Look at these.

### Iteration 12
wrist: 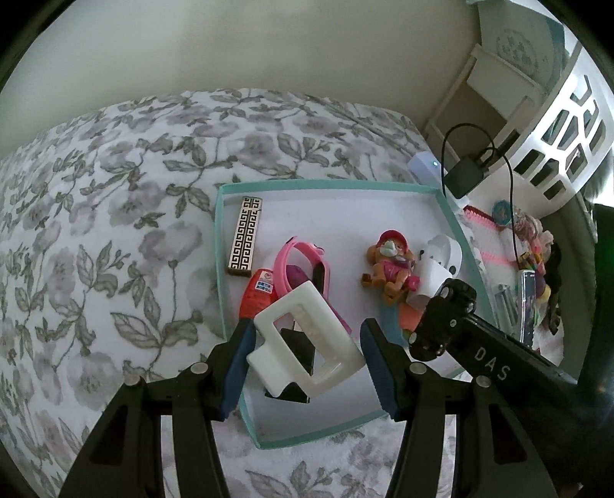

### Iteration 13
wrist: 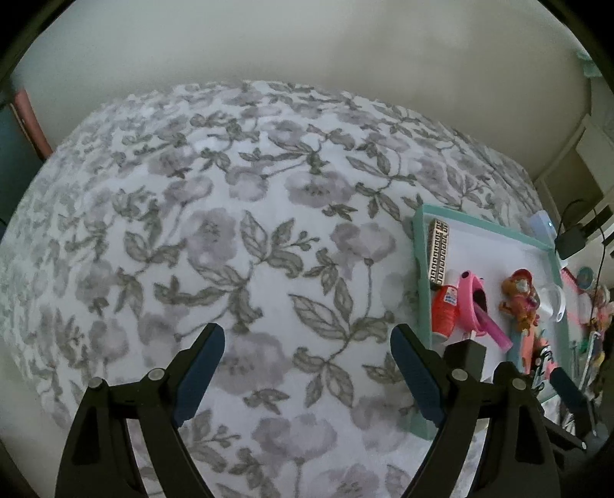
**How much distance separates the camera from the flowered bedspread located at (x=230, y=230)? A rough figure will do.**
Depth: 23 centimeters.

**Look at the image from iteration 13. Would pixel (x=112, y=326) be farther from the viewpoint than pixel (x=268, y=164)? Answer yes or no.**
No.

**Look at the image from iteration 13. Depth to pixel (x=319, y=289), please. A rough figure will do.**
21 centimeters from the camera.

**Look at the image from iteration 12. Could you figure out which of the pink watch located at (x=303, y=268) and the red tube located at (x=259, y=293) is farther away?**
I'd go with the pink watch.

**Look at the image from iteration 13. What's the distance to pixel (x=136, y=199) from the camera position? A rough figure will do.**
24 centimeters from the camera.

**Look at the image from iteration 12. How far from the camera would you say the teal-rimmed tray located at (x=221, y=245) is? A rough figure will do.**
About 19 centimeters from the camera.

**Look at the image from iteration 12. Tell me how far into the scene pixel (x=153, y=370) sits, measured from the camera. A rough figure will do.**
15 centimeters or so.

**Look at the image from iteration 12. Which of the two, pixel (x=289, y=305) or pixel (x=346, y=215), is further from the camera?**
Farther: pixel (x=346, y=215)

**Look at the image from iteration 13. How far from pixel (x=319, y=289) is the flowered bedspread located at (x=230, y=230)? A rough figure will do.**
Roughly 11 centimeters in a straight line.

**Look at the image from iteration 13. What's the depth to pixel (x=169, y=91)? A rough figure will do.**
Around 37 centimeters.

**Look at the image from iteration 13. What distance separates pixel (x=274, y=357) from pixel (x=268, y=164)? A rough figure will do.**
approx 22 centimeters

